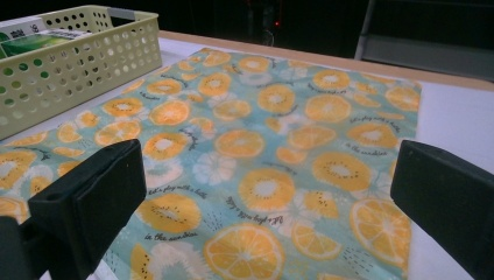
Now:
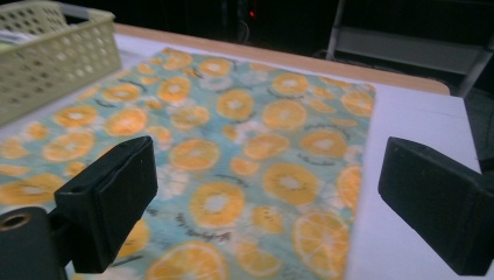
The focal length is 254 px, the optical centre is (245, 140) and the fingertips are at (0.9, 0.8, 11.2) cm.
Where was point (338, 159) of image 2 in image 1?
[389, 149]
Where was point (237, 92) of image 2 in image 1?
[277, 87]
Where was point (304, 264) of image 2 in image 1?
[366, 248]
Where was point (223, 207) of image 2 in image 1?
[273, 192]
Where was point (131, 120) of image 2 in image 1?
[174, 112]
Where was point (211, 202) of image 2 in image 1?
[261, 187]
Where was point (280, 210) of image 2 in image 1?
[334, 195]
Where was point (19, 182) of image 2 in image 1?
[73, 162]
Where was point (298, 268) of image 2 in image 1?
[360, 252]
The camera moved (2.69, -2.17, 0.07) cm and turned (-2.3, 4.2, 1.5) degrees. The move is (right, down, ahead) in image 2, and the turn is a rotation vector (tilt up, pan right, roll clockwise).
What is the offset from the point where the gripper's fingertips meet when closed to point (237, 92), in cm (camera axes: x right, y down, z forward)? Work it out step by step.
Match in image 1: (277, 87)
Lens distortion: small
With the camera's turn undone = (277, 87) rotated by (2.3, -4.2, -1.5) degrees = (257, 76)
Disparity in x = 257 − 237 = 20 px
Pixels from centre = 257 − 245 = 12 px
Depth = (focal length × move right − pixels from centre × move ahead) / disparity = (254 × 2.69 − 12 × 0.07) / 20 = (683.26 − 0.84) / 20 = 682.42 / 20 = 34.1 cm
Right of the camera = (x − centre x) × depth / focal length = (237 − 245) × 34.1 / 254 = -1.1 cm
Down from the camera = (y − centre y) × depth / focal length = (92 − 140) × 34.1 / 254 = -6.4 cm
From the fingertips = (right, down, depth) − fingertips = (-1.1, -6.4, 34.1) − (0.9, 0.8, 11.2) = (-2.0, -7.2, 22.9) cm
Would closing now pinch that exact spot? no
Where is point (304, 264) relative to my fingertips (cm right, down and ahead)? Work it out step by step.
Match in image 1: (366, 248)
Lens distortion: small
With the camera's turn undone = (366, 248) rotated by (2.3, -4.2, -1.5) degrees = (345, 230)
Disparity in x = 345 − 304 = 41 px
Pixels from centre = 345 − 245 = 100 px
Depth = (focal length × move right − pixels from centre × move ahead) / disparity = (254 × 2.69 − 100 × 0.07) / 41 = (683.26 − 7) / 41 = 676.26 / 41 = 16.5 cm
Right of the camera = (x − centre x) × depth / focal length = (304 − 245) × 16.5 / 254 = 3.8 cm
Down from the camera = (y − centre y) × depth / focal length = (264 − 140) × 16.5 / 254 = 8.1 cm
From the fingertips = (right, down, depth) − fingertips = (3.8, 8.1, 16.5) − (0.9, 0.8, 11.2) = (2.9, 7.3, 5.3) cm
Would closing now pinch that exact spot? no
